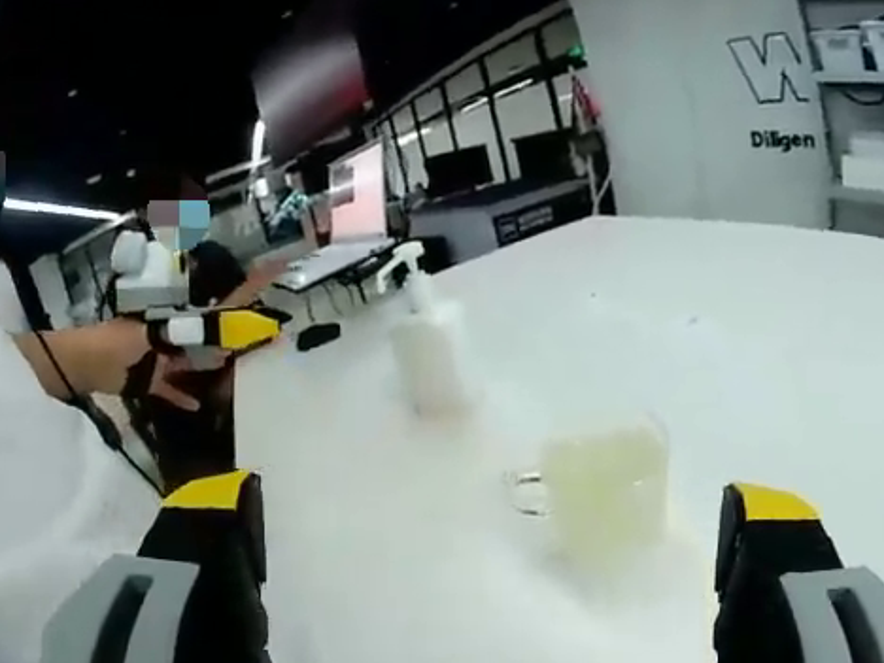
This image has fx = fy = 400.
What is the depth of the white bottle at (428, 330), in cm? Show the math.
Physical size: about 7.9 cm
Edges: (392, 339), (462, 322)
Size in pixels = sqrt((462 - 392)^2 + (339 - 322)^2) = 72 px
Distance = focal length * physical size / size in pixels = 400 * 7.9 / 72 = 43.9 cm
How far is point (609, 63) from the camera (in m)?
2.44
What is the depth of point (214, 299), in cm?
89.4
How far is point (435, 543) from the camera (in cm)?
27.7
